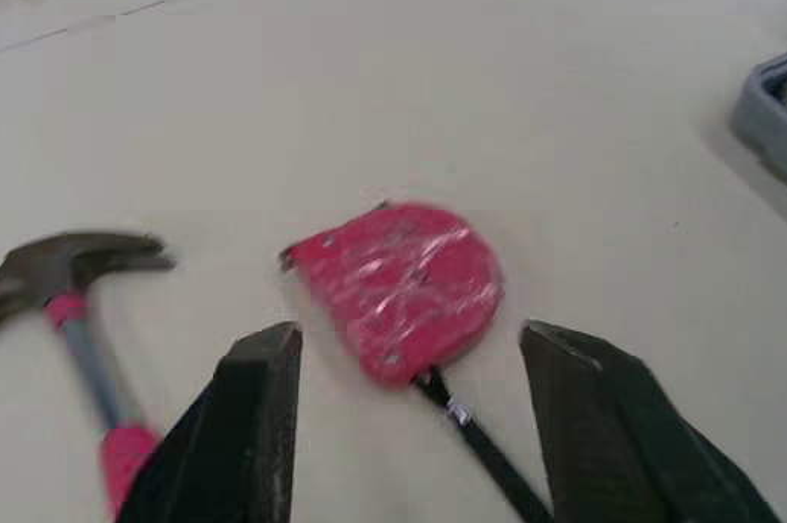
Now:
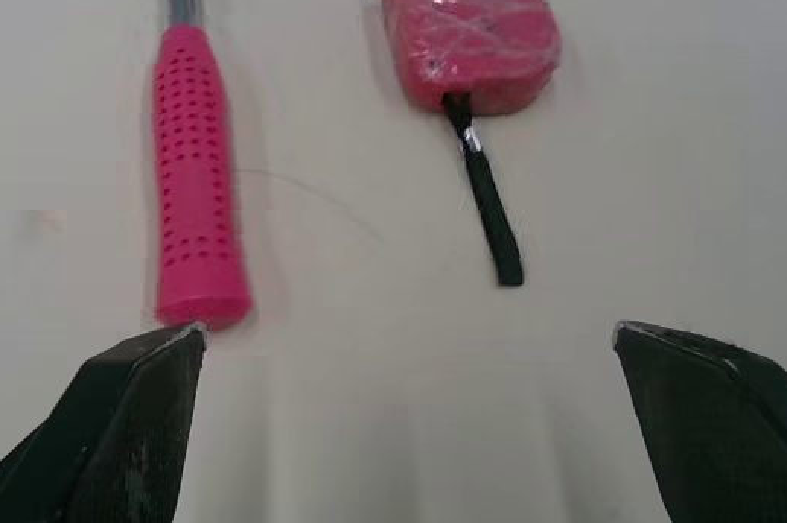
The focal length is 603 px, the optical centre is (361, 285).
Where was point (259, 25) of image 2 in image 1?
[186, 362]
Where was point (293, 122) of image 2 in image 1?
hidden
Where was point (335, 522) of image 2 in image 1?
out of view
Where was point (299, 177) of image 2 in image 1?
out of view
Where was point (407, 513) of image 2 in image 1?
out of view
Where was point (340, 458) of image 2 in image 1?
out of view
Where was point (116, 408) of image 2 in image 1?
on the gripper
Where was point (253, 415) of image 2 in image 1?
out of view
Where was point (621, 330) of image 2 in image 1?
on the gripper
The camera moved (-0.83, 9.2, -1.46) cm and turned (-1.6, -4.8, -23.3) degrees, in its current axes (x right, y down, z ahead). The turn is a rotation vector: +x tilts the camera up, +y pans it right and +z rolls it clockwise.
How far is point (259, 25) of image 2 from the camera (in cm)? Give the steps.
In image 1: (186, 362)
Lens distortion: small
Without the rotation = (186, 362) rotated by (1.6, 4.8, 23.3) degrees = (226, 280)
Parallax in y = 280 − 25 = 255 px
Pixels from centre = 280 − 285 = -5 px
Depth = (focal length × move down − pixels from centre × move ahead) ÷ parallax = (603 × 9.2 − (-5) × (-1.46)) ÷ 255 = (5547.6 − 7.3) ÷ 255 = 5540.3 ÷ 255 = 21.7 cm
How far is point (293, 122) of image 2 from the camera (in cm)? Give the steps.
In image 1: hidden, so can't triangulate
Depth by eye ≈ 19.6 cm
